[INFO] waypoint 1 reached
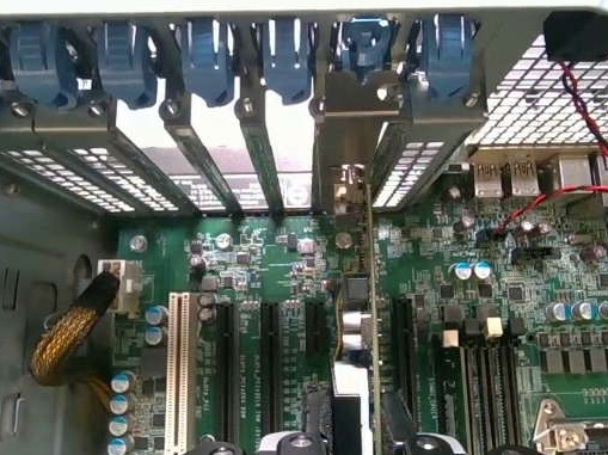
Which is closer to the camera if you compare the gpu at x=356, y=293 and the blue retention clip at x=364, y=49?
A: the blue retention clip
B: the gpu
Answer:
A
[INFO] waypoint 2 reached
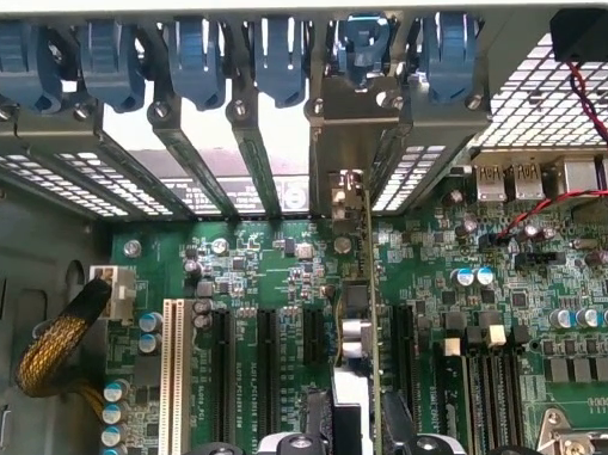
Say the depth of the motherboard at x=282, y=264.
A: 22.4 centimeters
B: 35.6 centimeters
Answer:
A
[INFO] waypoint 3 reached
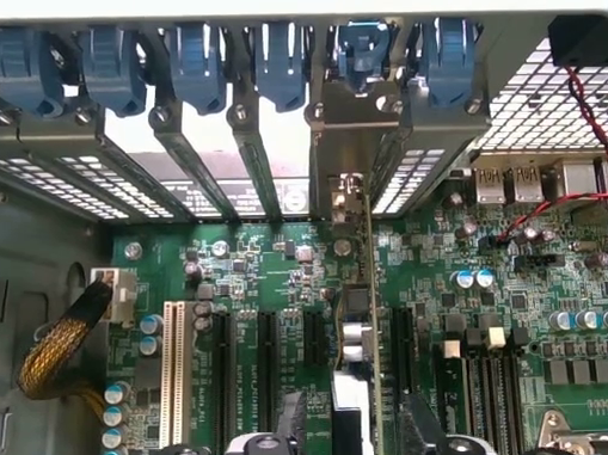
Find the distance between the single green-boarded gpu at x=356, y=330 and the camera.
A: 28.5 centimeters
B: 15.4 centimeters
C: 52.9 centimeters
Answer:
B
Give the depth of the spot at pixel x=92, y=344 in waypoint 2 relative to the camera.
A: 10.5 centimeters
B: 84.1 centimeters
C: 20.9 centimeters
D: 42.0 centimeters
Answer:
C
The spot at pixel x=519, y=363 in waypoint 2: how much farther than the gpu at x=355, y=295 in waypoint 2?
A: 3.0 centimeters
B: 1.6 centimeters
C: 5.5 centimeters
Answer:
C
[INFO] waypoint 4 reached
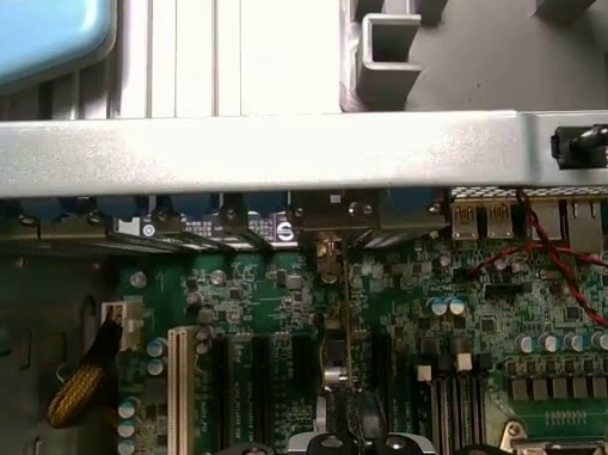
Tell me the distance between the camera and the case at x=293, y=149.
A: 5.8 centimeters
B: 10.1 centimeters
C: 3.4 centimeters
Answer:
B
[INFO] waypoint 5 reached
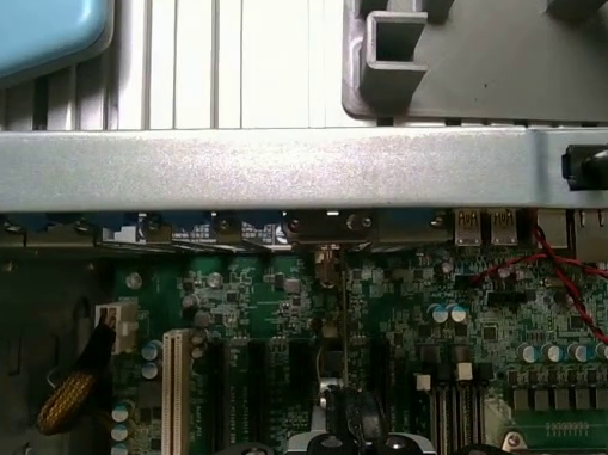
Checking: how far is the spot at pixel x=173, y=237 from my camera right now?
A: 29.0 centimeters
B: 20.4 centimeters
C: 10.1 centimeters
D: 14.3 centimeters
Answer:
D
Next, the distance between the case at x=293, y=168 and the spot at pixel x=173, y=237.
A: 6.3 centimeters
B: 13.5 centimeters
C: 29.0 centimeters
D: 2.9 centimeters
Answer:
A
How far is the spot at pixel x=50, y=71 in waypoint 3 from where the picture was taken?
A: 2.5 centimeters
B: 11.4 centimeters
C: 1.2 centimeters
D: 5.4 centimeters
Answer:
B
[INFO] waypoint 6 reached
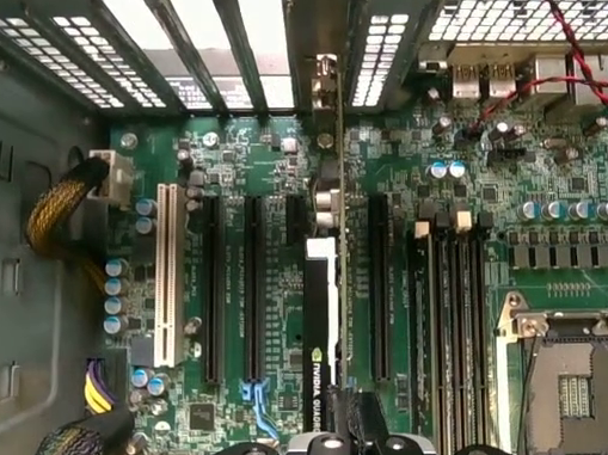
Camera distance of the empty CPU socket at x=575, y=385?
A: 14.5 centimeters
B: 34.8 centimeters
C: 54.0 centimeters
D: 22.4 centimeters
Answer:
D
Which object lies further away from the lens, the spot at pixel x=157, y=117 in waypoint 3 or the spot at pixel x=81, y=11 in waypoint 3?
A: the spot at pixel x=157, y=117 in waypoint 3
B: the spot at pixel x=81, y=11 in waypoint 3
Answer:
A
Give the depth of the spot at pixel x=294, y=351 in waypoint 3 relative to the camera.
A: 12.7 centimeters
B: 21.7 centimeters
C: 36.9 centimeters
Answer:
B
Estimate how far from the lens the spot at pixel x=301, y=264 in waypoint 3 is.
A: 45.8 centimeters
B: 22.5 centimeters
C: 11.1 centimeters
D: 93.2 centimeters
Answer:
B
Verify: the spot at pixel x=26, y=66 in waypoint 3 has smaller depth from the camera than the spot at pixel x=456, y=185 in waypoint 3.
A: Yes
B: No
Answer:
A
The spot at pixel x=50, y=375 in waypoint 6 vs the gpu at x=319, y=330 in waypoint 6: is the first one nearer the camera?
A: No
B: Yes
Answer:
A
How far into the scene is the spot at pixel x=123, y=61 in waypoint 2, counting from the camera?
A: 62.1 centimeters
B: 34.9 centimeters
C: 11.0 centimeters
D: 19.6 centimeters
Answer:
C
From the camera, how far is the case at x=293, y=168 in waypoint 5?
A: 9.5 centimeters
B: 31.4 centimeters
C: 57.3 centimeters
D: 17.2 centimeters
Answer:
A
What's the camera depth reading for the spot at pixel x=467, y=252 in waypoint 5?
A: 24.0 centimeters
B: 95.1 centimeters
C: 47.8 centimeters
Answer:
A
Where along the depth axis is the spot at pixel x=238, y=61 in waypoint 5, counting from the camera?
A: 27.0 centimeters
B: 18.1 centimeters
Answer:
A
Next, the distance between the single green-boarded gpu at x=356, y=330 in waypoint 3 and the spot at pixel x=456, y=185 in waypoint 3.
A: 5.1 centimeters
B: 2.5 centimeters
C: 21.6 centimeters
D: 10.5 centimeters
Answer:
D
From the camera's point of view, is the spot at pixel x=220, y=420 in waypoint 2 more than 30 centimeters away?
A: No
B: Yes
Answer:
A
